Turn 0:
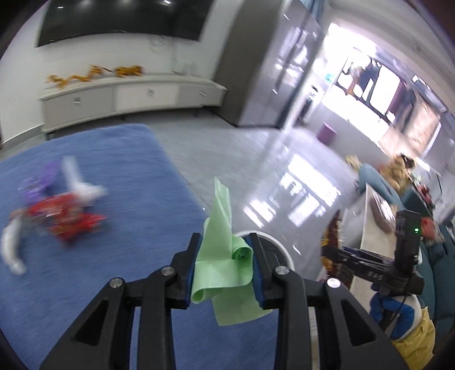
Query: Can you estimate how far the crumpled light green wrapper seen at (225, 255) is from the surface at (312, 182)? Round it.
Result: 1.75 m.
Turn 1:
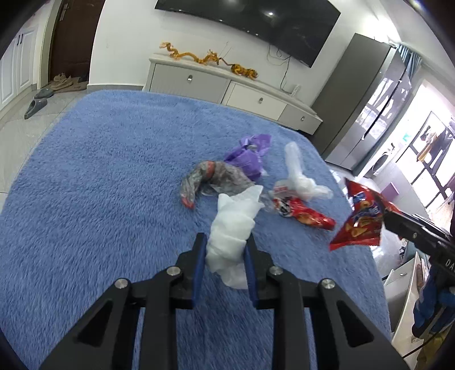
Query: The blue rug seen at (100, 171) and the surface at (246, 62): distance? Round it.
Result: 1.66 m.
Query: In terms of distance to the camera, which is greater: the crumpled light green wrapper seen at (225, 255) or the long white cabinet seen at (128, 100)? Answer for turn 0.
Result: The long white cabinet.
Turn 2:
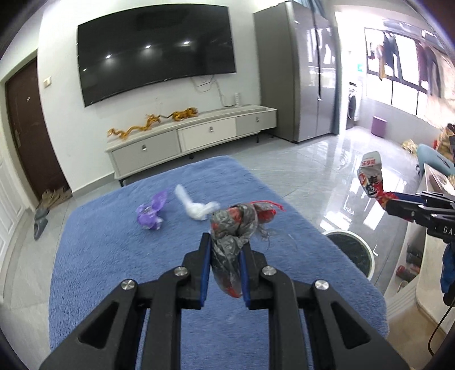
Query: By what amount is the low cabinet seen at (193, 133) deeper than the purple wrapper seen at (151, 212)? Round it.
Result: 1.20 m.
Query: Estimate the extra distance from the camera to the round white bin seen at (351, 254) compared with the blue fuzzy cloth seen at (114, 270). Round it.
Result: 0.24 m.
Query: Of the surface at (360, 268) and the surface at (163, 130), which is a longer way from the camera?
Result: The surface at (163, 130).
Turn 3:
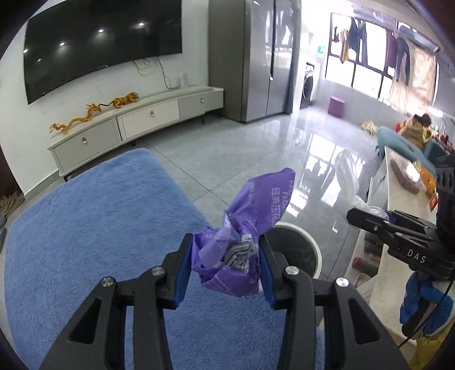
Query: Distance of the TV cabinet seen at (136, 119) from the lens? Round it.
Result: 1.28 m.
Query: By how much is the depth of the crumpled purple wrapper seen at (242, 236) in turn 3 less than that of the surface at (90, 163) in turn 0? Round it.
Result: 0.18 m.
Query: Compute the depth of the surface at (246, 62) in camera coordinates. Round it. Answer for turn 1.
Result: 1.29 m.
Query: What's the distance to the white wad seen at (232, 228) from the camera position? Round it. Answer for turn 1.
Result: 0.11 m.
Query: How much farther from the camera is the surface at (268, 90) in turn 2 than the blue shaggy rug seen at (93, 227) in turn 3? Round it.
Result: 1.57 m.
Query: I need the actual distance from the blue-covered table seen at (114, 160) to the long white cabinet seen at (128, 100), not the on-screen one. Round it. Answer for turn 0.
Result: 1.23 m.
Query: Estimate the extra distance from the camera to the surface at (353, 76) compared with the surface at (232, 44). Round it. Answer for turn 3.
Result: 0.83 m.
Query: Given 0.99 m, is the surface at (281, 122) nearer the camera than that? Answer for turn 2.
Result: Nope.
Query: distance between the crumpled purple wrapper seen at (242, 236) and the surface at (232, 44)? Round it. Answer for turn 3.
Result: 1.99 m.
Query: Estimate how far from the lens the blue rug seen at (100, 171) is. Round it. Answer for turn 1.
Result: 0.16 m.
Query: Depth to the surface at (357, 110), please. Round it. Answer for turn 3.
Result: 2.42 m.
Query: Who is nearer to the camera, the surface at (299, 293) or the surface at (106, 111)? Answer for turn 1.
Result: The surface at (299, 293).
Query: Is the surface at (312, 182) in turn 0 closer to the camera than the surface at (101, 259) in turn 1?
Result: Nope.
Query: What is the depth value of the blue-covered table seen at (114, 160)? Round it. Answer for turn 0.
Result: 0.30 m.
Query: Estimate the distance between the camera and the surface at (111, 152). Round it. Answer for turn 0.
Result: 0.32 m.
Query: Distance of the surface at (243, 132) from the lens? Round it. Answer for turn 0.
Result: 1.87 m.
